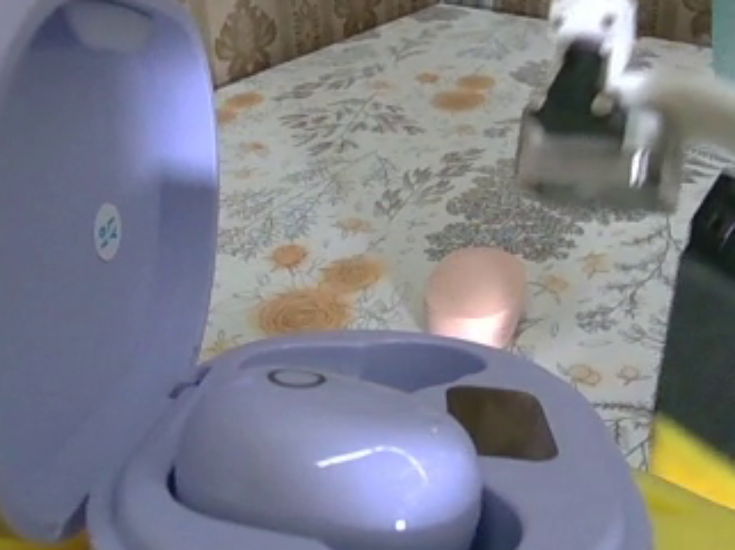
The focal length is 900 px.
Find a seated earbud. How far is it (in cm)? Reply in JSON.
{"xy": [337, 459], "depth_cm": 5.6}
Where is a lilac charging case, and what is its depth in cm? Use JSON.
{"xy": [21, 248], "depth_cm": 6.8}
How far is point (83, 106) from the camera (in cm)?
7.7
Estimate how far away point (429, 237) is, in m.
0.478
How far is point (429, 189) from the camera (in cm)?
52.6
